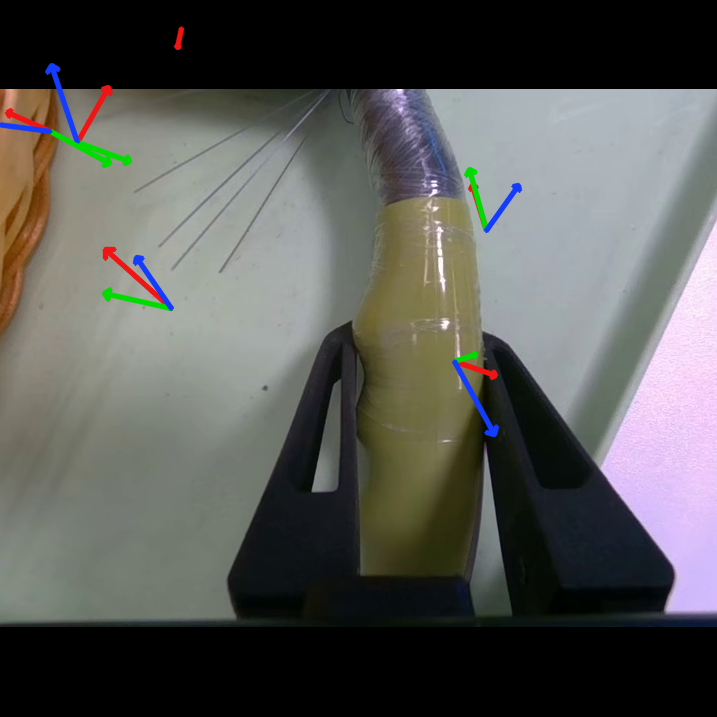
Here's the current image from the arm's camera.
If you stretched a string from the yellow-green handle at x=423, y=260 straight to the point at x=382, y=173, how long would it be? ~24 mm
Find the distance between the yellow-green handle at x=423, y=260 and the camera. Its depth is about 102 mm.
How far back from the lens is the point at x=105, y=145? 134 mm from the camera.
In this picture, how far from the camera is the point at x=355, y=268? Estimated at 131 mm.
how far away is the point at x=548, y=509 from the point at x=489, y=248 It's about 79 mm.
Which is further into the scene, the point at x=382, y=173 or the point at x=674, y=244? It's the point at x=674, y=244.
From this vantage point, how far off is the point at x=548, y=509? The camera is 72 mm from the point at x=548, y=509.
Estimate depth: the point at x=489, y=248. Looks like 130 mm.
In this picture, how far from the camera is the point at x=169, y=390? Depth: 131 mm.
